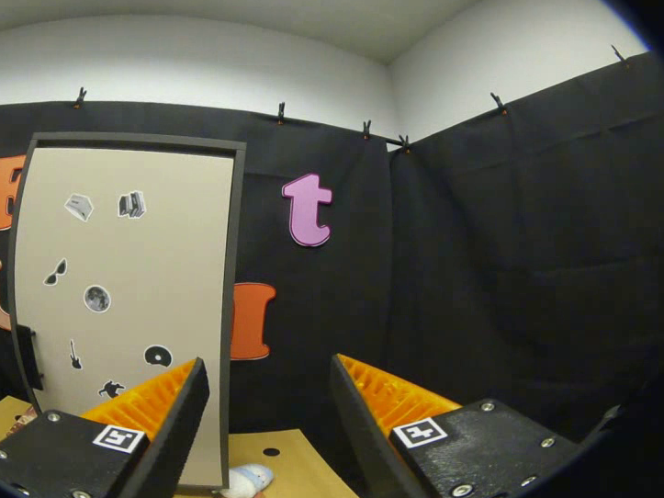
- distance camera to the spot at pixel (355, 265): 1.072 m.
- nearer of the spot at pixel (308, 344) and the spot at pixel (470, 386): The spot at pixel (470, 386).
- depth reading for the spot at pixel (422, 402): 0.100 m.
